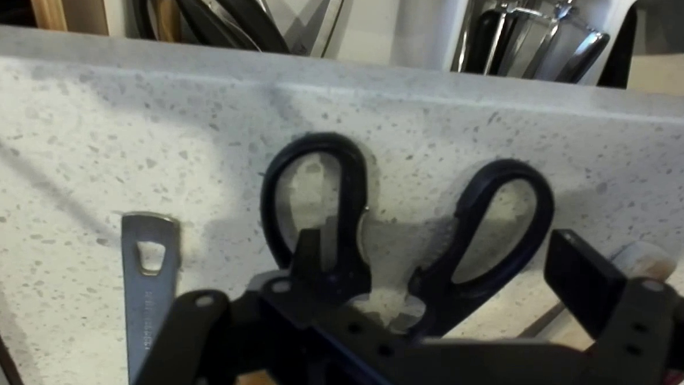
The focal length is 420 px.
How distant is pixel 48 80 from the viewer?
135mm

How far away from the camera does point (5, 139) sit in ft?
0.472

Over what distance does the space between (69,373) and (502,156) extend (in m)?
0.224

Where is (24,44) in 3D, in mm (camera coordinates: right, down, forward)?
(-104, -48, 142)

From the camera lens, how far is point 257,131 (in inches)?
5.88

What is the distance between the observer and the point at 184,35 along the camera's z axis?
9.48 inches

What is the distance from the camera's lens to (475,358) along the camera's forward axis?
8.9 cm

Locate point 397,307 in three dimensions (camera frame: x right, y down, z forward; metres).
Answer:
(0.027, 0.055, 0.202)

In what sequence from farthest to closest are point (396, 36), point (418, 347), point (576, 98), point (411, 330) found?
point (396, 36), point (411, 330), point (576, 98), point (418, 347)

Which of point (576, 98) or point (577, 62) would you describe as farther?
point (577, 62)

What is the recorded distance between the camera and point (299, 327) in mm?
96

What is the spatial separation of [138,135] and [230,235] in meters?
0.051

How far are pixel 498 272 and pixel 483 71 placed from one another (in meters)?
0.150

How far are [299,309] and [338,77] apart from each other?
8.5cm

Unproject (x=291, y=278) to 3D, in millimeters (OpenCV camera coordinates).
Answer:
(-14, 24, 119)

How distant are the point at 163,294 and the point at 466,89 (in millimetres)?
151

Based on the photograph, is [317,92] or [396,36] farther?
[396,36]

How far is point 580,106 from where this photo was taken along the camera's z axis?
16.0 centimetres

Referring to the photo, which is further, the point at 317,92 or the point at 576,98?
the point at 576,98

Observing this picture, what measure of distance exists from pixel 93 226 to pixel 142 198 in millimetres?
24

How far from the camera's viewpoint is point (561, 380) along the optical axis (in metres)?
0.083

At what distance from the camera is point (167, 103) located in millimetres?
142

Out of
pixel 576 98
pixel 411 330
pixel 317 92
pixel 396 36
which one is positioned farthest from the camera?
pixel 396 36
